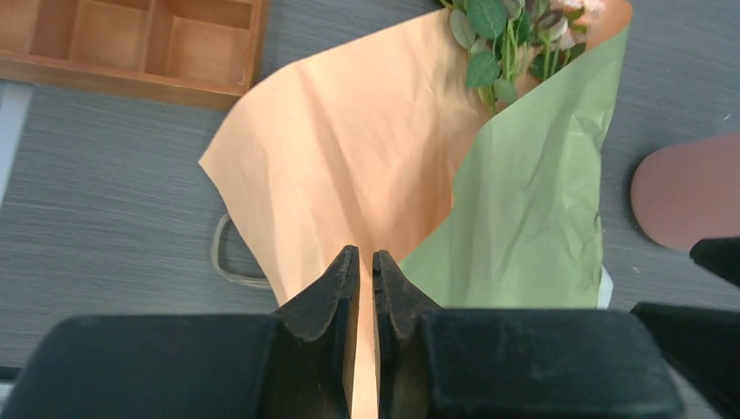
**Question:** Suppose the photo fades out column by column, beginning on the right. Is the salmon-pink vase @ (687, 175) gone before the middle of the picture?
**Answer:** Yes.

**Question:** Were the photo reflected across its vertical midline, where would the green paper @ (512, 253) end up, right or left?
**Answer:** Left.

